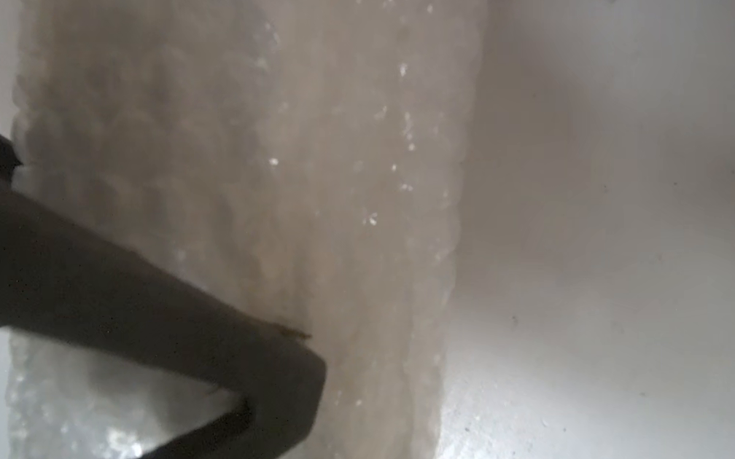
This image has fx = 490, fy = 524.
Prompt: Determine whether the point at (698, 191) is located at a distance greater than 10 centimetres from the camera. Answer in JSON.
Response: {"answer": true}

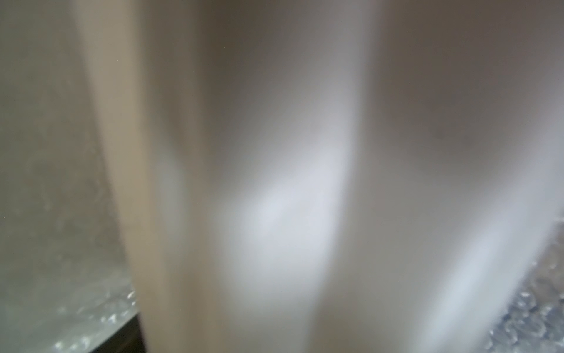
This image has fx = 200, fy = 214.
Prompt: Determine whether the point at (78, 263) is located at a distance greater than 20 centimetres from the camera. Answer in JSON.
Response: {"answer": false}

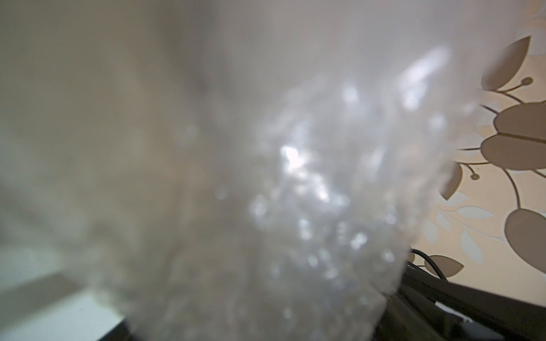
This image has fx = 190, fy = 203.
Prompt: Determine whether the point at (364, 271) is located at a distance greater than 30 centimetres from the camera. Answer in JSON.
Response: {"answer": false}

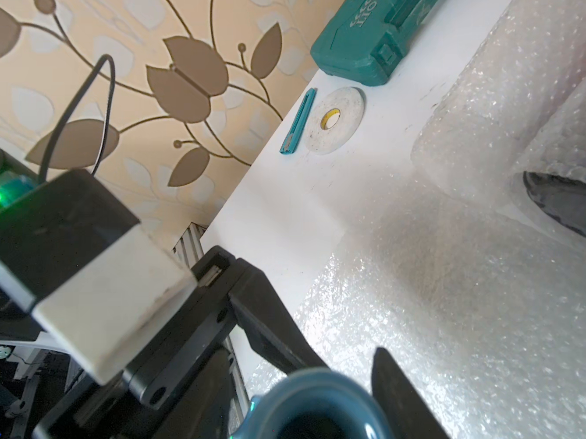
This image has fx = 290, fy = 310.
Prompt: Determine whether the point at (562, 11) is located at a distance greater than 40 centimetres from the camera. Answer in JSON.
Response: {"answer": false}

